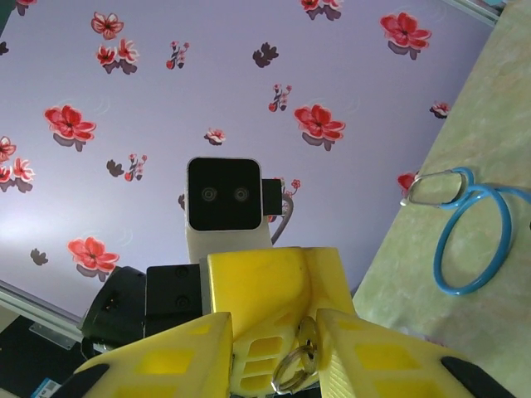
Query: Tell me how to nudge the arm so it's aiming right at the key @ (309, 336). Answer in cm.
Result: 1.0 cm to the right, 0.3 cm down
